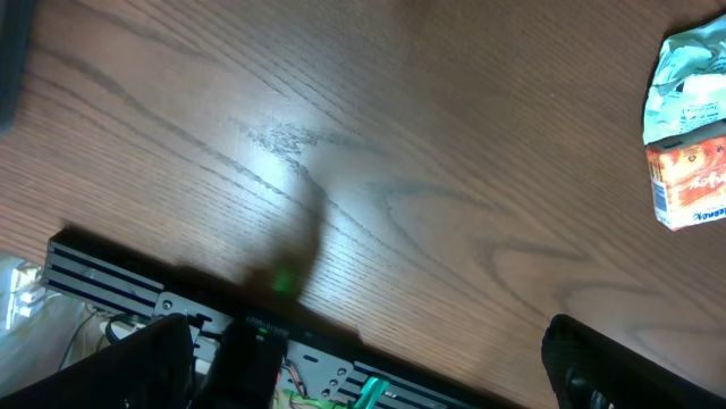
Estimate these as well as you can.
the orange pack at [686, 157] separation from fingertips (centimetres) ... 30.8
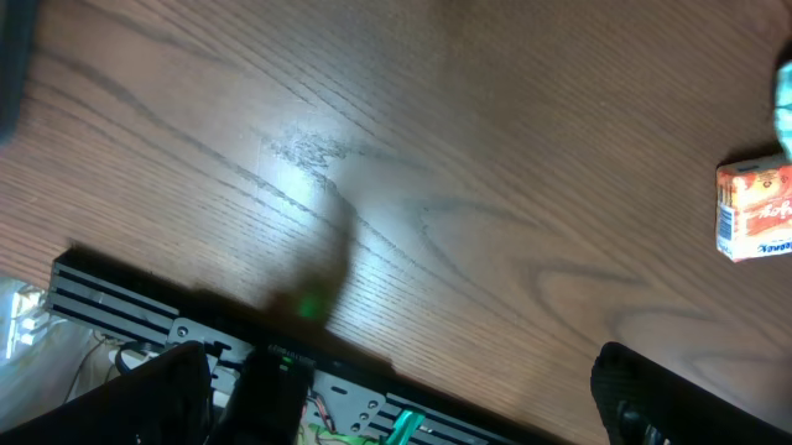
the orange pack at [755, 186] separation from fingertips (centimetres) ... 31.4
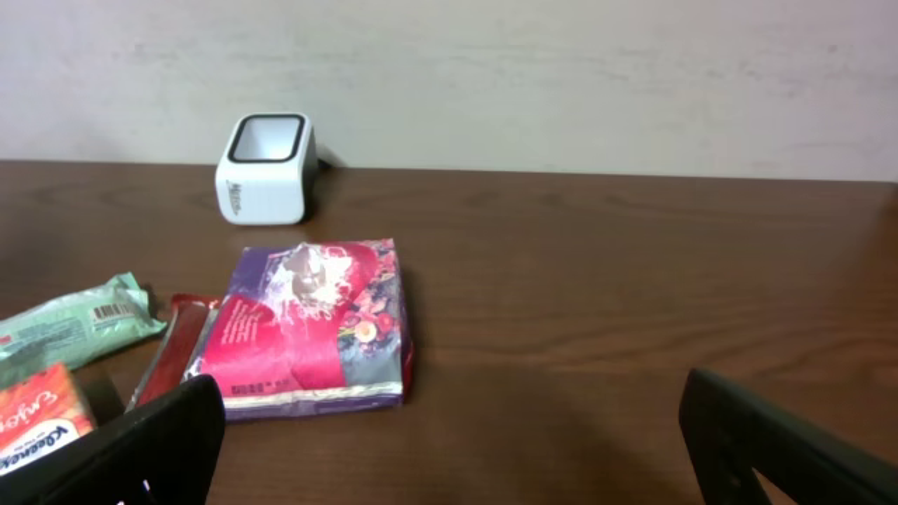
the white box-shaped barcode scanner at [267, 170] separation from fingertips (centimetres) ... 41.1
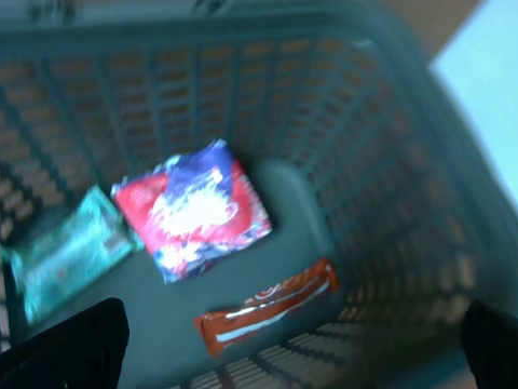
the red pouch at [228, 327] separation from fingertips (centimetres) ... 32.4
